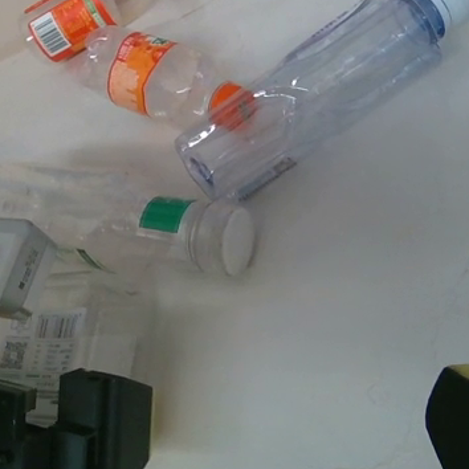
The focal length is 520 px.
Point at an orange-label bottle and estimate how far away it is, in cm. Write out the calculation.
Location: (141, 51)
Endpoints: (122, 106), (150, 35)
Apparent size = sqrt((150 - 122)**2 + (106 - 35)**2) = 76 px
Physical size ~ 5.6 cm
Depth = focal length * physical size / apparent size = 520 * 5.6 / 76 = 38.3 cm
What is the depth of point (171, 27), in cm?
47.2
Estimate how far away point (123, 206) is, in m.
0.330
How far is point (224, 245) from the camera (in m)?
0.288
